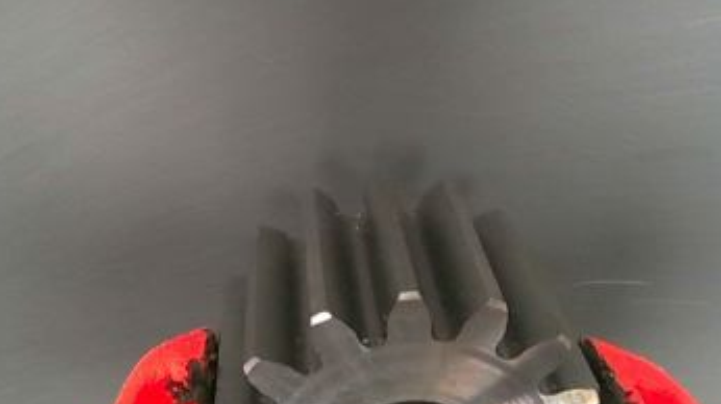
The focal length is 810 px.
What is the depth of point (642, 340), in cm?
13.5
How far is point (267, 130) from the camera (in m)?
0.111
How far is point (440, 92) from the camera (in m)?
0.110
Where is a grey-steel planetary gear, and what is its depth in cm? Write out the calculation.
Position in the image: (419, 375)
Edges: (220, 390), (591, 376)
Size in pixels = √((591 - 220)² + (390 - 376)²) = 371 px
Real size ≈ 3.8 cm
Distance from the camera = focal length · real size / size in pixels = 810 · 3.8 / 371 = 8.3 cm
